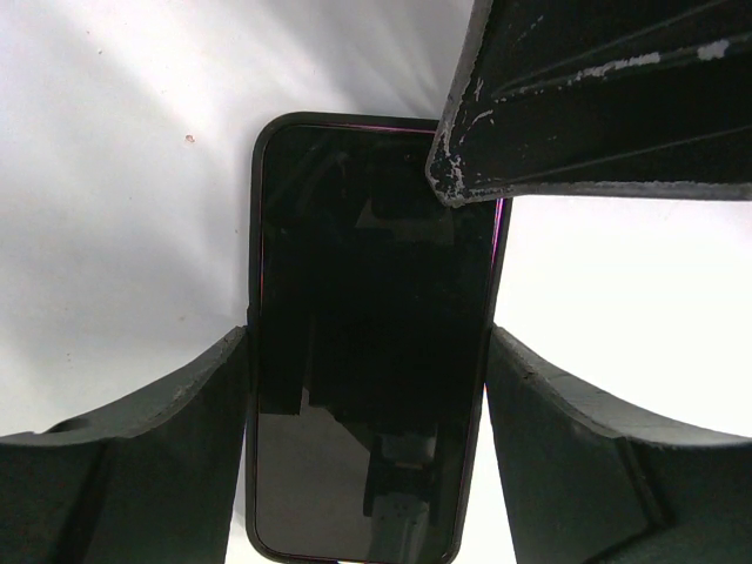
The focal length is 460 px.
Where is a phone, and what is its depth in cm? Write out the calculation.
Position in the image: (374, 279)
Edge pixels: (252, 336), (487, 342)
Size in pixels = sqrt((487 - 252)^2 + (342 - 336)^2) = 235 px
Physical size ≈ 7.2 cm
Distance from the camera = focal length * physical size / size in pixels = 460 * 7.2 / 235 = 14.1 cm
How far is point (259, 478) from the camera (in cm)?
14.8
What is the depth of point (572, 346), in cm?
15.9
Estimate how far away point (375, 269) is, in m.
0.14
